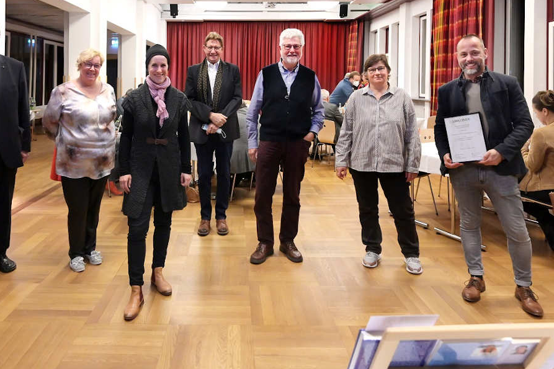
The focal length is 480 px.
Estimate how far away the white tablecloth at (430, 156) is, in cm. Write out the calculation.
Endpoints: (431, 141), (431, 174)
Actual size ≈ 27.2 cm
Apparent size = 174 - 141 = 33 px
Depth = focal length * actual size / apparent size = 480 * 27.2 / 33 = 395.6 cm
